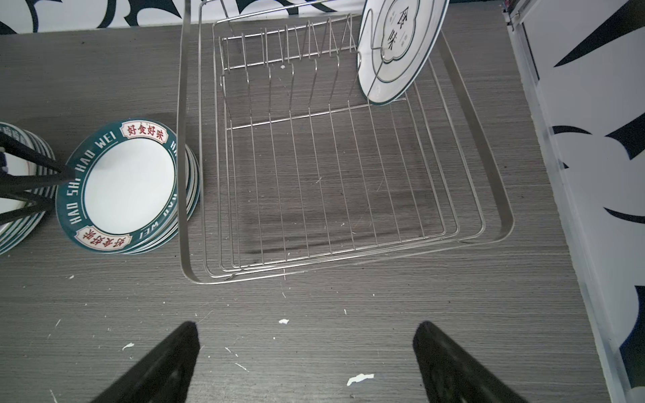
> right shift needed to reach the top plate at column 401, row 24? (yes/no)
Yes.
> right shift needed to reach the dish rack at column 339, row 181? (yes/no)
Yes.
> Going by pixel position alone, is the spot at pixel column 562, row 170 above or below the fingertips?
Above.
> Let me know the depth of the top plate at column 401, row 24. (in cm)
Approx. 28.0 cm.
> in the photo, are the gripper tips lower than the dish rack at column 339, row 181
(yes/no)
Yes.
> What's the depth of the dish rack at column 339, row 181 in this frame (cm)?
Approx. 34.0 cm.
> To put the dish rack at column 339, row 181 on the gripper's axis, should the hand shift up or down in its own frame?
Down.
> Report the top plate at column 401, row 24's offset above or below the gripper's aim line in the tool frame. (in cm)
14.9 cm up.
